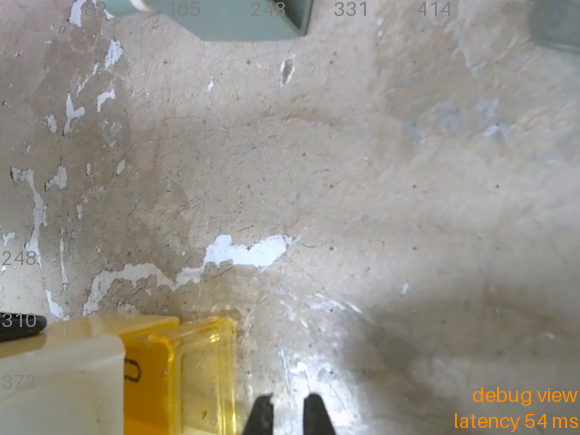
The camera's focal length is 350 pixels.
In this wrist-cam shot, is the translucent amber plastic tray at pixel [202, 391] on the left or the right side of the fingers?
left

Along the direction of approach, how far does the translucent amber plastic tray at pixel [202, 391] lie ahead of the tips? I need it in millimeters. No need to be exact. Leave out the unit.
31

